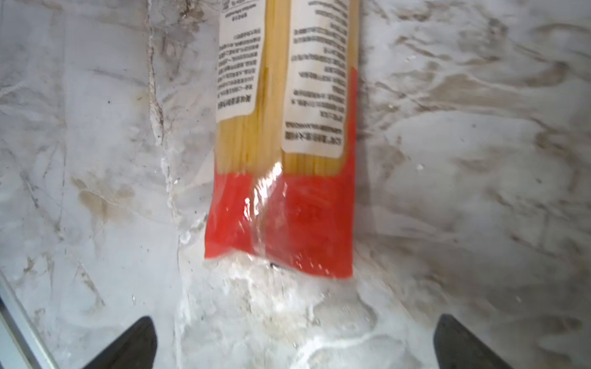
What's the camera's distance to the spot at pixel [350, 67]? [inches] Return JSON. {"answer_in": 6}
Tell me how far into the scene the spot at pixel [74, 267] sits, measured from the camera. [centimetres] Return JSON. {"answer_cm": 21}
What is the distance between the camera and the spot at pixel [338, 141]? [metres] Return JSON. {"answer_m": 0.14}
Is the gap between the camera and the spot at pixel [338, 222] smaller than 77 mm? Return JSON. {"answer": false}
